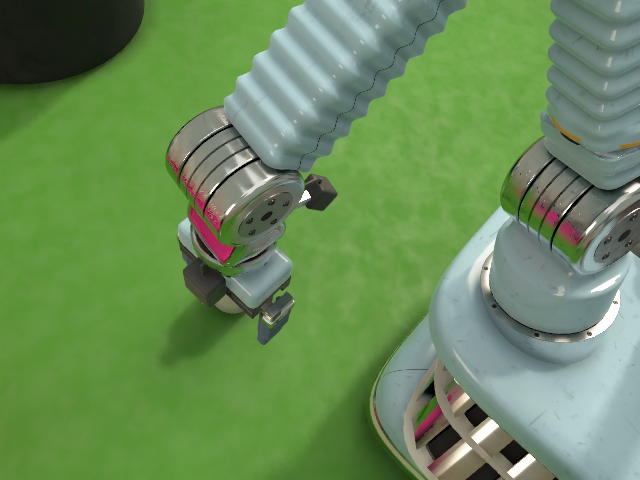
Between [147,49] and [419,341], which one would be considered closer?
[419,341]

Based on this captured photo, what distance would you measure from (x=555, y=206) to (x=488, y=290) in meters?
0.180

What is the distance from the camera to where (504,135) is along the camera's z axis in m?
1.302

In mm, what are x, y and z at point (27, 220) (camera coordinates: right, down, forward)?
(-563, -38, 1014)

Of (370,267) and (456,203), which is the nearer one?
(370,267)

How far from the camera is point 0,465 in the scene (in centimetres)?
82.2

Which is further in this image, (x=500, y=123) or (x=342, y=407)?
(x=500, y=123)

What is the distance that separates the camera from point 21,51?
107.3cm

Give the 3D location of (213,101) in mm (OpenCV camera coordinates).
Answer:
(-245, -319, 1215)

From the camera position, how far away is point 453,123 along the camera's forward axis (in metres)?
1.295

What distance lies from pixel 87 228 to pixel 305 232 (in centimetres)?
42.7

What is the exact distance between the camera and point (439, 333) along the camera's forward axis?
65.0 cm

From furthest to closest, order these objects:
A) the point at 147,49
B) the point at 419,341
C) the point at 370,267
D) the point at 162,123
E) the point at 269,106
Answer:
the point at 147,49 > the point at 162,123 > the point at 370,267 > the point at 419,341 > the point at 269,106

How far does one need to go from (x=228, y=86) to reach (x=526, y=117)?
750 mm

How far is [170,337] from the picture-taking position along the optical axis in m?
0.952

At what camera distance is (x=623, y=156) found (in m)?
0.428

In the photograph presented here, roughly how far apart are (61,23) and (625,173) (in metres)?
1.057

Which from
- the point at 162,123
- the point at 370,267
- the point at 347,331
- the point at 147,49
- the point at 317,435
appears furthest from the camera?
the point at 147,49

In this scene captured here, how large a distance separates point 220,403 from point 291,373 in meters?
0.134

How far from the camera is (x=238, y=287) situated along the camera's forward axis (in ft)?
1.413

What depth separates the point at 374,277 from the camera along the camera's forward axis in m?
1.069

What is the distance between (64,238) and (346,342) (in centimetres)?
57.4

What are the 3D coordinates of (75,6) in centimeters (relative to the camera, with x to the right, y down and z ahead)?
(-48.6, -46.5, 104.9)
